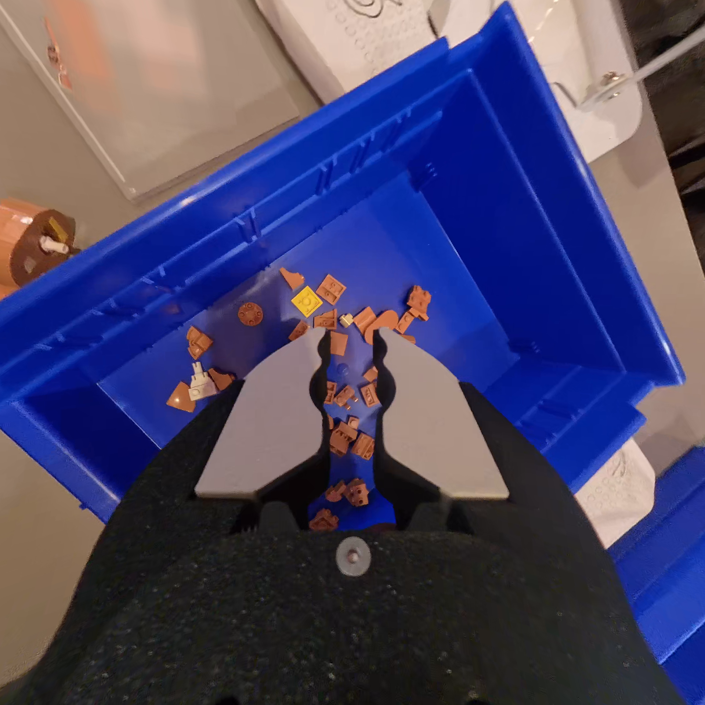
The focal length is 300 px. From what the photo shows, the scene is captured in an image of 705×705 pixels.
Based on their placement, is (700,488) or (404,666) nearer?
(404,666)

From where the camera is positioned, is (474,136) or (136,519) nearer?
(136,519)

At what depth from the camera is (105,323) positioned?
13.6 centimetres

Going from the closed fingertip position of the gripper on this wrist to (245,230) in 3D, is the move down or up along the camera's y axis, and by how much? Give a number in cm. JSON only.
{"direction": "up", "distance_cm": 4.9}

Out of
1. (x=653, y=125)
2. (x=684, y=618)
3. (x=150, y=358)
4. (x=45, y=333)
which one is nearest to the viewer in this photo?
(x=45, y=333)

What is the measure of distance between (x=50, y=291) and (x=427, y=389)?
127 millimetres

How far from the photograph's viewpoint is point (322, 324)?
214 millimetres

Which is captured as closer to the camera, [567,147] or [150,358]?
[567,147]

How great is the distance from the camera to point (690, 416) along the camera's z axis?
12.46 inches

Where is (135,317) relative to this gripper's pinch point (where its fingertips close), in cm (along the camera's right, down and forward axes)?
(-10.8, -0.8, 0.3)

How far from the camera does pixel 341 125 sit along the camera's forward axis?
0.397 feet

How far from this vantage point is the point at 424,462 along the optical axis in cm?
7.0

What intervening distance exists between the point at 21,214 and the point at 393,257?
21.4 centimetres

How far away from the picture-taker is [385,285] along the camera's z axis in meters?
0.227

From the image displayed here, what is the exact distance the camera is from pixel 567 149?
14.0 centimetres

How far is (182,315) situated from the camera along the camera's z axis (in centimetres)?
18.2

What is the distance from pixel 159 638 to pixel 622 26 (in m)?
0.474

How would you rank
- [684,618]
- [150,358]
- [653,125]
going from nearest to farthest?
[150,358]
[684,618]
[653,125]

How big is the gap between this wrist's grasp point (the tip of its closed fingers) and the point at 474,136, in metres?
0.137

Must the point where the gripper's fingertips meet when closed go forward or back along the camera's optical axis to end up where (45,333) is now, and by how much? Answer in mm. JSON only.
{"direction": "back", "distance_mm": 30}

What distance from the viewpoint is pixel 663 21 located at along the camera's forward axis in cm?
127.8

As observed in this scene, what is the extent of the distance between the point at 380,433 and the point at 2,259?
0.663 ft

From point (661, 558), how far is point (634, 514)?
0.049 metres

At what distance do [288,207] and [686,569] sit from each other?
1.324 feet

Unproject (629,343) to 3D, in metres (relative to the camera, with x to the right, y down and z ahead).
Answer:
(0.164, -0.006, 0.175)

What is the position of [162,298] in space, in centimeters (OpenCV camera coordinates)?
(-9.5, -2.7, 14.9)

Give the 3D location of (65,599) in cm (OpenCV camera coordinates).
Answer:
(-18.7, 16.1, 19.3)
